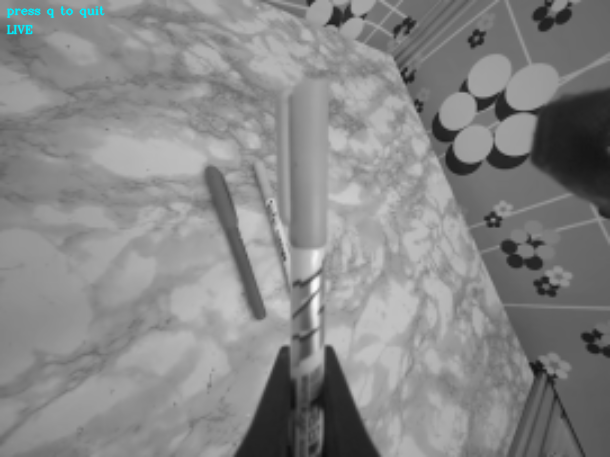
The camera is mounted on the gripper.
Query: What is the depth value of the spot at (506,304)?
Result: around 56.2 centimetres
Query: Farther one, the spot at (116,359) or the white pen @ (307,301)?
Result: the spot at (116,359)
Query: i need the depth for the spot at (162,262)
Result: around 20.1 centimetres
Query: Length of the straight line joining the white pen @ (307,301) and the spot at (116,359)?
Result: around 17.1 centimetres
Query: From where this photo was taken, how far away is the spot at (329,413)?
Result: around 6.4 centimetres
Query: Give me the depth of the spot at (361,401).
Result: around 26.9 centimetres
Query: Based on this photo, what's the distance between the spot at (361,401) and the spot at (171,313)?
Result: around 20.2 centimetres
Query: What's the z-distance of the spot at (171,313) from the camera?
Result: around 19.6 centimetres
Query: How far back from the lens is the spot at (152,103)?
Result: around 23.1 centimetres
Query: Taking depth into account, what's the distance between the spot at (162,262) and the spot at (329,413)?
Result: around 18.1 centimetres
